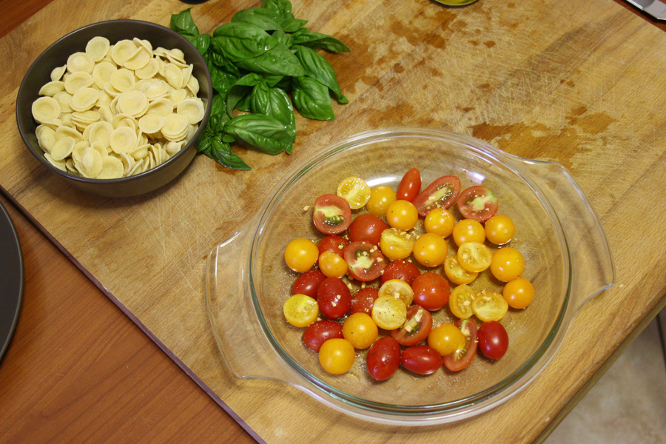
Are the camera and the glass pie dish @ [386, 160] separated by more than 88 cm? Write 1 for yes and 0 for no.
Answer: 0
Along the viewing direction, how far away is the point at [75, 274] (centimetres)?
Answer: ~61.1 cm
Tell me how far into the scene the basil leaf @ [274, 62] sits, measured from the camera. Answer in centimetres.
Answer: ~61.1 cm
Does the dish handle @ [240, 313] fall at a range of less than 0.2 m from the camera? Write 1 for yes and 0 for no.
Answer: 0
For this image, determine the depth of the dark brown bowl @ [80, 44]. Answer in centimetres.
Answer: ~61.2 cm
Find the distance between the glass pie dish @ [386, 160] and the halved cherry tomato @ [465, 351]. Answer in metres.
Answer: ~0.170 m
